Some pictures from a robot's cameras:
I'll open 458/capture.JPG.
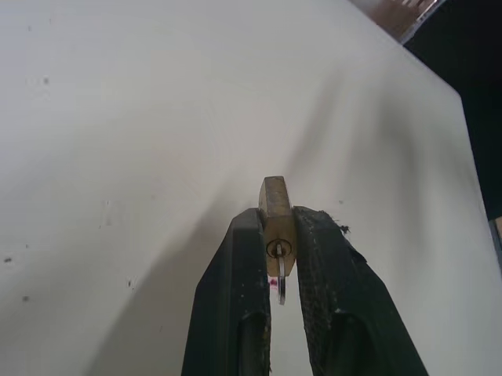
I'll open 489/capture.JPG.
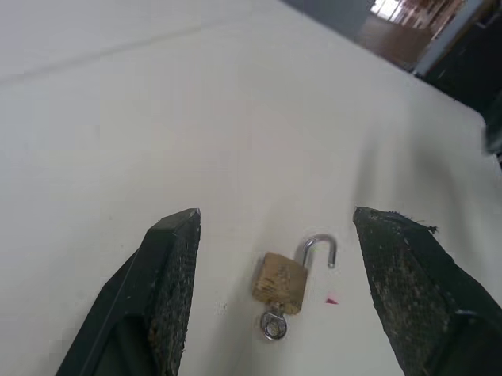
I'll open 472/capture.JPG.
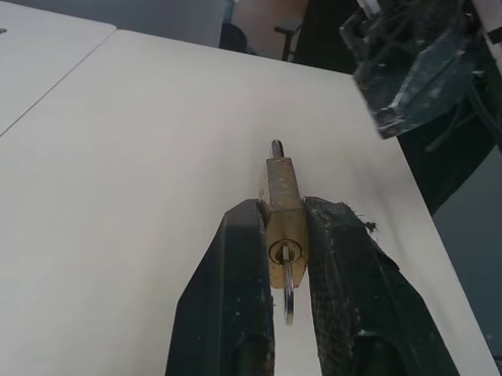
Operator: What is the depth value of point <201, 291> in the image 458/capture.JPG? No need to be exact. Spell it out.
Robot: Seven centimetres.
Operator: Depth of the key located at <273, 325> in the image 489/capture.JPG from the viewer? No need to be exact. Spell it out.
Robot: Fourteen centimetres.
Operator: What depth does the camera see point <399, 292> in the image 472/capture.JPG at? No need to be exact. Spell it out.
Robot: Seven centimetres.
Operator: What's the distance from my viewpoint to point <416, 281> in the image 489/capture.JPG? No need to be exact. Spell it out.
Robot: Seven centimetres.
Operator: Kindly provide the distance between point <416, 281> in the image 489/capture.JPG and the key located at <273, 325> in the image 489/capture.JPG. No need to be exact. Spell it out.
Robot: Nine centimetres.
